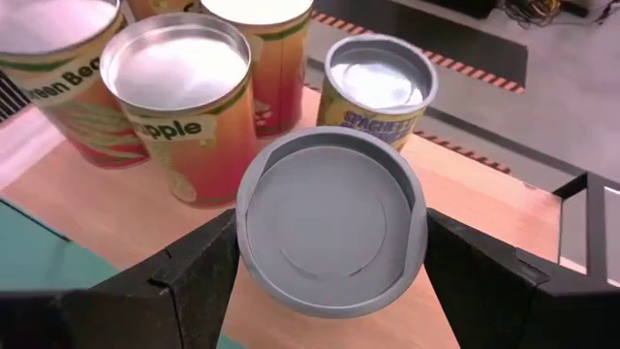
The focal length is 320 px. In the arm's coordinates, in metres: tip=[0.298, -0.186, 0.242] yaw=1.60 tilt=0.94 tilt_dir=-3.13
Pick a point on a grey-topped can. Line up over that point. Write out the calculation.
Grey-topped can: at (329, 220)
Going straight down, the gripper lands at: (339, 227)
Offset right in the image ~ -0.003 m
Offset up in the image ~ 0.003 m
Image right, in the arm's axes = (cos(yaw), sin(yaw)) = (cos(1.60), sin(1.60)) = (-0.029, 1.000)
Image up, in the arm's axes = (-sin(yaw), cos(yaw)) = (-1.000, -0.029)
Move = offset right * image right + offset up * image up = -0.003 * (-0.029, 1.000) + 0.003 * (-1.000, -0.029) = (-0.003, -0.003) m
New position = tip + move = (0.298, -0.186) + (-0.003, -0.003) = (0.295, -0.189) m
Distance to move = sqrt((-0.003)**2 + (-0.003)**2) = 0.004 m
Lined up already (within 0.02 m)? 0.004 < 0.02, so yes
